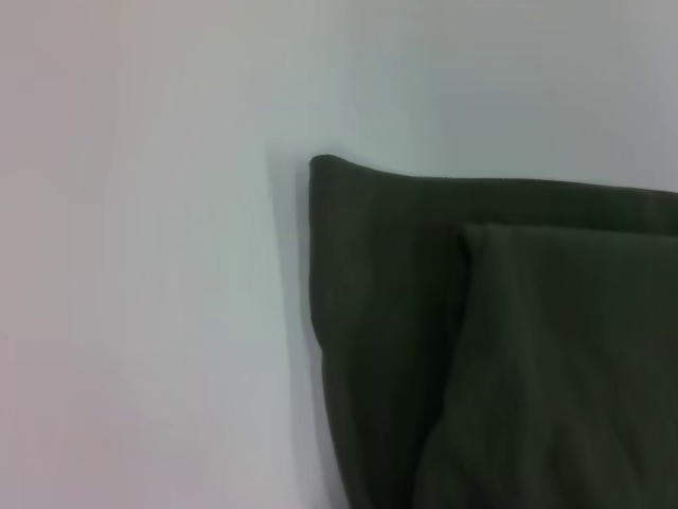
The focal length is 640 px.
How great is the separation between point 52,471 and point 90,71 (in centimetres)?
11.9

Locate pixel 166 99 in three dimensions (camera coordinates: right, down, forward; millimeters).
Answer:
(-53, -52, 210)

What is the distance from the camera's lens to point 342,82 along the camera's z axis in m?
0.233

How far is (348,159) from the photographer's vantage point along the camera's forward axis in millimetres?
225

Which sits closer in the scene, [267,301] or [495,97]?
[267,301]

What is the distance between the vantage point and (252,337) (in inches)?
7.71

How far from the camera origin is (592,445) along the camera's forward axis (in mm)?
220

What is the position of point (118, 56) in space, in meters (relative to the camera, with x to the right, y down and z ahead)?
(-0.068, -0.065, 0.209)

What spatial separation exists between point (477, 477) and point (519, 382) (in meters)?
0.034

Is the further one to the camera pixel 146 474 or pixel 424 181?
pixel 424 181

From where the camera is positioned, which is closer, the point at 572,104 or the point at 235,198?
the point at 235,198

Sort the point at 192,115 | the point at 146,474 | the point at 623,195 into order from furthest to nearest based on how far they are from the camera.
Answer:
the point at 623,195 > the point at 192,115 > the point at 146,474

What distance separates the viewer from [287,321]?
201 millimetres

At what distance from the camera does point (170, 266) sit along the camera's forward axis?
0.194 meters

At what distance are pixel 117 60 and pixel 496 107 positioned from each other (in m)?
0.140

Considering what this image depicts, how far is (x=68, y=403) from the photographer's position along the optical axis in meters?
0.176

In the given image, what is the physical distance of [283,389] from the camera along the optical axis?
19.4cm

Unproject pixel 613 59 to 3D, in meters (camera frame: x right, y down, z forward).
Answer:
(0.122, -0.086, 0.282)

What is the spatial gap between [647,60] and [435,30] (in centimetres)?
10.4

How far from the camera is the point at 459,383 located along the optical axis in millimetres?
215

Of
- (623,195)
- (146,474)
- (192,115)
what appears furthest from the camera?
(623,195)

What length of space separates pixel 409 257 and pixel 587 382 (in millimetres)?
78

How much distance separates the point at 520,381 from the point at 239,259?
0.101m
